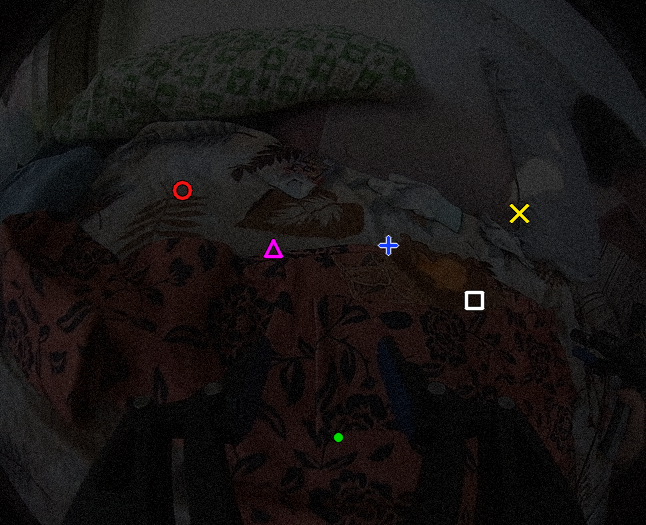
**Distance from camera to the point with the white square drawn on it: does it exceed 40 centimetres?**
no

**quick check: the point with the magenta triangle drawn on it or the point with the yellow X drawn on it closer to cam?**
Closer: the point with the magenta triangle drawn on it

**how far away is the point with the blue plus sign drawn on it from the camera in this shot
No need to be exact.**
31 centimetres from the camera.

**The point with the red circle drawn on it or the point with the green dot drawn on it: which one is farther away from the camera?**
The point with the red circle drawn on it, by depth.

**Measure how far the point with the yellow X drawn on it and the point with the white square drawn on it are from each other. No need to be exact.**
roughly 31 centimetres

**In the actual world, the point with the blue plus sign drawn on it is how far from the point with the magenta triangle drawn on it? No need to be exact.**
Around 14 centimetres.

